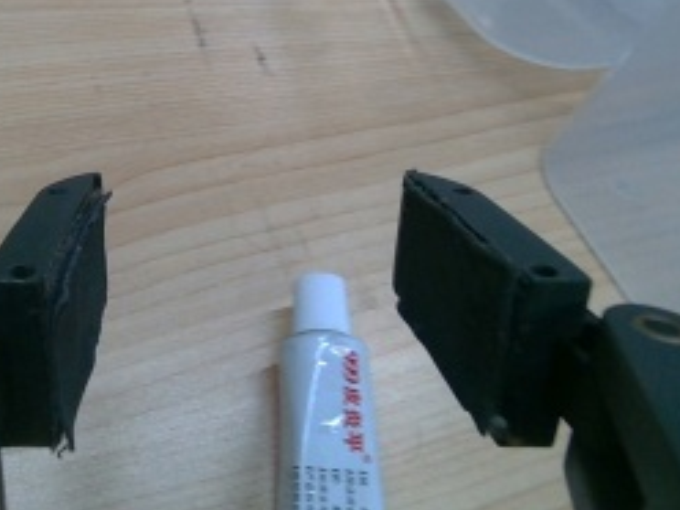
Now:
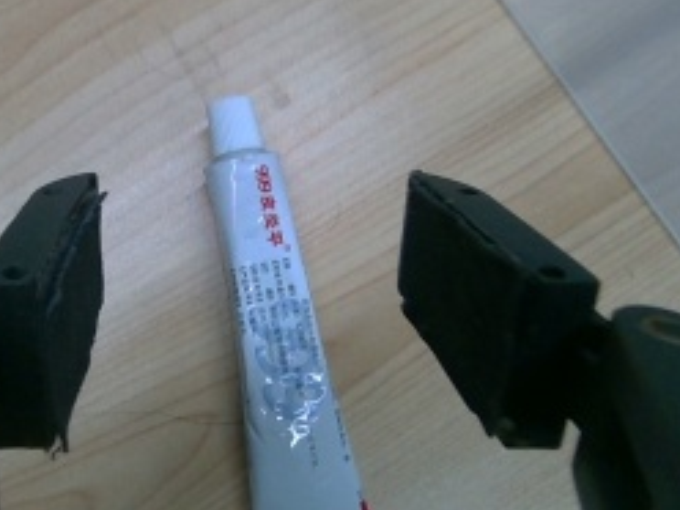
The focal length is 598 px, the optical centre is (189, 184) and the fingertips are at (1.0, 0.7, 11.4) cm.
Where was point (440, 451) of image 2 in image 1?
out of view
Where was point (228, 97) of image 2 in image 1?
[322, 273]
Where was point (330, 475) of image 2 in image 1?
out of view
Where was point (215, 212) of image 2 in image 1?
[285, 394]
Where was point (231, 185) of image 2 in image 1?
[312, 364]
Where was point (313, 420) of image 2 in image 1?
out of view
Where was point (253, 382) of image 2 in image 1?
out of view
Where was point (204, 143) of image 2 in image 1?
[281, 322]
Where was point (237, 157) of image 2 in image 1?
[325, 335]
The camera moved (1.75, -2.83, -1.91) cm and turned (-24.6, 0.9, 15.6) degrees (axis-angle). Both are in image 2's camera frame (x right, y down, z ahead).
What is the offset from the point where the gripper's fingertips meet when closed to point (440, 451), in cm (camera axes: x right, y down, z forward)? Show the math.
Match in image 1: out of view, so can't triangulate
Depth by eye ~ 16.8 cm
Right of the camera = (x - centre x) * depth / focal length = (440 - 189) * 16.8 / 598 = 7.1 cm
Down from the camera = (y - centre y) * depth / focal length = (451 - 184) * 16.8 / 598 = 7.5 cm
From the fingertips = (right, down, depth) - fingertips = (7.1, 7.5, 16.8) - (1.0, 0.7, 11.4) = (6.1, 6.8, 5.4) cm
If I closed now, would that point be between the fingertips? no
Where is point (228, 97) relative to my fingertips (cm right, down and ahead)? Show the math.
Match in image 1: (322, 273)
Lens distortion: small
Without the rotation = (322, 273) rotated by (24.6, -0.9, -15.6) degrees = (301, -26)
Parallax in y = -26 - 97 = -123 px
Pixels from centre = -26 - 184 = -210 px
Depth = (focal length * move down - pixels from centre * move ahead) / parallax = (598 * (-2.83) - (-210) * (-1.91)) / (-123) = (-1692.34 - 401.1) / (-123) = -2093.44 / (-123) = 17.0 cm
Right of the camera = (x - centre x) * depth / focal length = (228 - 189) * 17.0 / 598 = 1.1 cm
Down from the camera = (y - centre y) * depth / focal length = (97 - 184) * 17.0 / 598 = -2.5 cm
From the fingertips = (right, down, depth) - fingertips = (1.1, -2.5, 17.0) - (1.0, 0.7, 11.4) = (0.1, -3.2, 5.6) cm
If I closed now, would that point be between the fingertips? no
